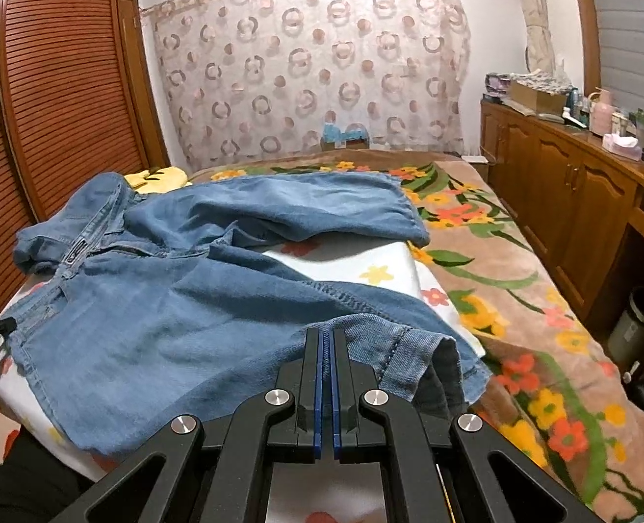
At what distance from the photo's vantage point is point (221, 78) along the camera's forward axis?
189.8 cm

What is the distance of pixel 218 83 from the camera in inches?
75.54

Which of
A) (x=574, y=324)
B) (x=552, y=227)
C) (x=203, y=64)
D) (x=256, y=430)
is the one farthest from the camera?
(x=203, y=64)

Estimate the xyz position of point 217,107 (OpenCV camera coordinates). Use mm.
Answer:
(-789, -1171, 2031)

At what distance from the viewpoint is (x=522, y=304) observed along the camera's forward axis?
568mm

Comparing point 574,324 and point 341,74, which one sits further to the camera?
point 341,74

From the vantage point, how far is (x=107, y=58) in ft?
3.014

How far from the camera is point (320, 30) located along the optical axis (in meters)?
1.667

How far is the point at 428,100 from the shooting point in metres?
1.838

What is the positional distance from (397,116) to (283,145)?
0.854 m

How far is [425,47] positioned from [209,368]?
7.280 feet

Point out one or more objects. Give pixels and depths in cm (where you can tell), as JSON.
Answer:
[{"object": "denim pants", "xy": [170, 309], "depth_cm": 29.0}, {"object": "wooden cabinet", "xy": [576, 189], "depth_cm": 96.2}, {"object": "circle-patterned curtain", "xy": [307, 69], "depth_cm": 184.2}, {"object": "slatted wooden wardrobe", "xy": [57, 98]}]

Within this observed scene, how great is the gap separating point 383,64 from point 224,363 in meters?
2.148

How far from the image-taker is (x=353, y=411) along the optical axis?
7.6 centimetres

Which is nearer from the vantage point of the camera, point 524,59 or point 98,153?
point 98,153

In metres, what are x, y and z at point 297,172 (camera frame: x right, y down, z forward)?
(-0.112, -0.413, 1.392)

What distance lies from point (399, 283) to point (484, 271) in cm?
48.0

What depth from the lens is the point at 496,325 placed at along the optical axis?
536 millimetres
